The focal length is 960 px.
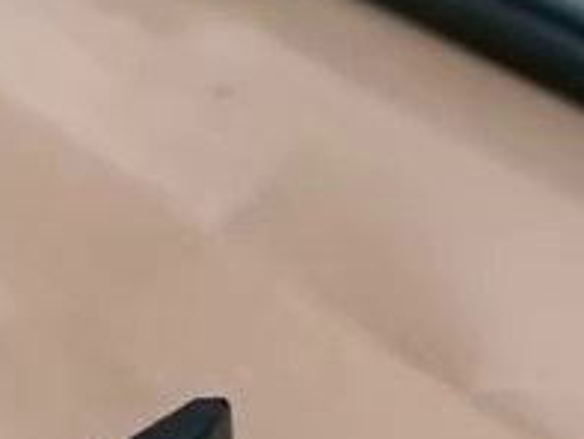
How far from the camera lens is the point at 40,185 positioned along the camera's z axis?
0.30 m

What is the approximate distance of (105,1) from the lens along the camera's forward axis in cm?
34.3

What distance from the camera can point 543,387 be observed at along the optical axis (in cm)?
23.5

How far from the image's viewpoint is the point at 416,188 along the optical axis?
279 millimetres

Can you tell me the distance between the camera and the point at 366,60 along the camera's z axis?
1.026 feet

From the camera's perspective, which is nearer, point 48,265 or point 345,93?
point 48,265

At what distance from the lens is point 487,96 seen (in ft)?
0.97

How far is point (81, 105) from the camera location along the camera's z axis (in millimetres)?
315

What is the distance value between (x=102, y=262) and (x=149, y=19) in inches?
3.92

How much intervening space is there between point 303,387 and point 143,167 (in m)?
0.09

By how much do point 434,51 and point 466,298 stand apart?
94 mm

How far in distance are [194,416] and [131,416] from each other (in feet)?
0.50

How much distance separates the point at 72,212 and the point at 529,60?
144mm

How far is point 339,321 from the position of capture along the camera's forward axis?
25.5 cm

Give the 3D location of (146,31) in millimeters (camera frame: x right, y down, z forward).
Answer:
(-47, -62, 333)

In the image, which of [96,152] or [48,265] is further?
[96,152]

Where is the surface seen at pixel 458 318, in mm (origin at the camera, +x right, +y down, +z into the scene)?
(44, 26, 251)

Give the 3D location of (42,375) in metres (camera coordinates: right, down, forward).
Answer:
(-0.064, 0.041, 0.256)

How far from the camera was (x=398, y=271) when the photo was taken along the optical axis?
26.2 centimetres

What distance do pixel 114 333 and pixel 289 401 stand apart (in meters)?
0.05
